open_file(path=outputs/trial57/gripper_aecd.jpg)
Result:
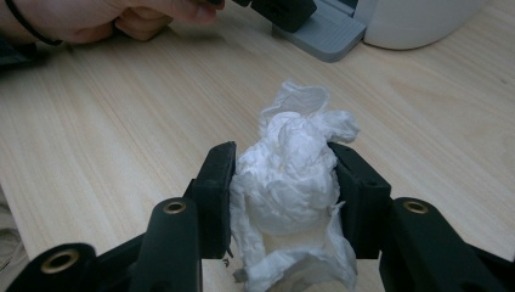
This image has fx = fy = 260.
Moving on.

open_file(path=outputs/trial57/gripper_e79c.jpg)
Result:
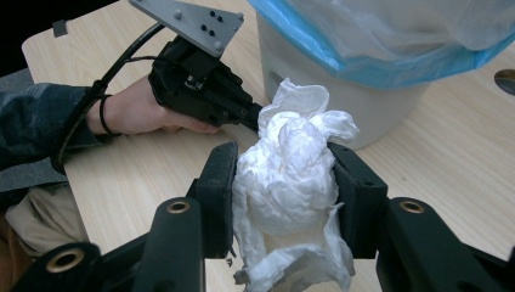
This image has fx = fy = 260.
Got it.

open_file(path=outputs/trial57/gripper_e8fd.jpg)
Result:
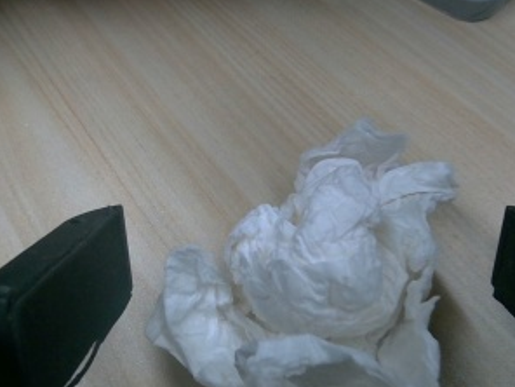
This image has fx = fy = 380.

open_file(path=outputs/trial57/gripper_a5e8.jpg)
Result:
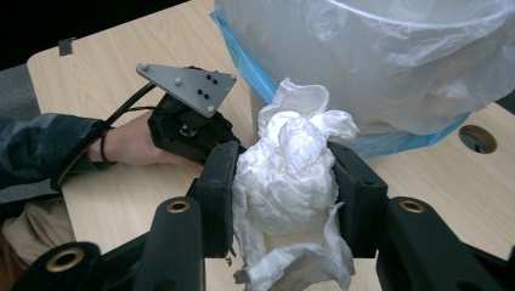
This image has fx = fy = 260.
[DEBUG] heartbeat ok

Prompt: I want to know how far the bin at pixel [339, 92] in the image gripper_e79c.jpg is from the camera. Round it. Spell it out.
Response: Twenty-two centimetres

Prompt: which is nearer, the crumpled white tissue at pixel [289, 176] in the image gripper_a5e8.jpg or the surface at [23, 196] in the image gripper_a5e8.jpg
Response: The crumpled white tissue at pixel [289, 176] in the image gripper_a5e8.jpg

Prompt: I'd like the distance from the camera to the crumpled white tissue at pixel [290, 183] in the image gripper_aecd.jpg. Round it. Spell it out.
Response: Eight centimetres

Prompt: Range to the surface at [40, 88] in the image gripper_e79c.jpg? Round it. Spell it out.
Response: Twenty-eight centimetres

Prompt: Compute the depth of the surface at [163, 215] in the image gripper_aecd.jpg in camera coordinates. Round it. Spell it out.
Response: Six centimetres

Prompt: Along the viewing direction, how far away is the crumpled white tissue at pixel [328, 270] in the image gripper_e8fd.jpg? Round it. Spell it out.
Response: Seven centimetres

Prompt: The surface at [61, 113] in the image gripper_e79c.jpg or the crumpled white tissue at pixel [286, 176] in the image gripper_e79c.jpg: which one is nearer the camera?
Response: The crumpled white tissue at pixel [286, 176] in the image gripper_e79c.jpg

